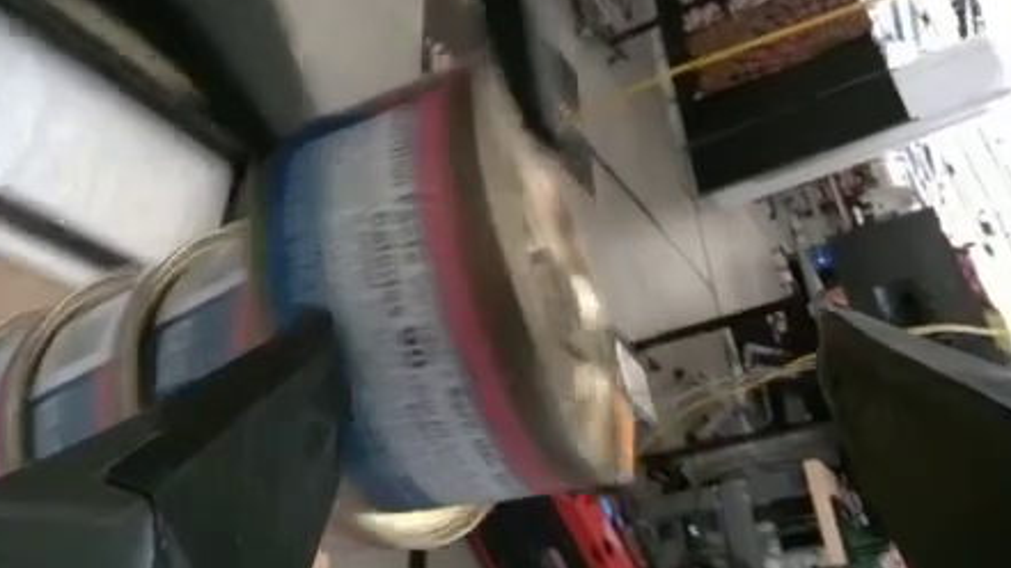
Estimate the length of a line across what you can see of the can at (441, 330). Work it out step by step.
Physical size: about 7.0 cm
Opposite edges: (377, 103), (491, 502)
Apparent size = sqrt((491 - 377)^2 + (502 - 103)^2) = 415 px
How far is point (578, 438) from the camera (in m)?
0.120
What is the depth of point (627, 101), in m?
5.196
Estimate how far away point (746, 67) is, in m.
5.442
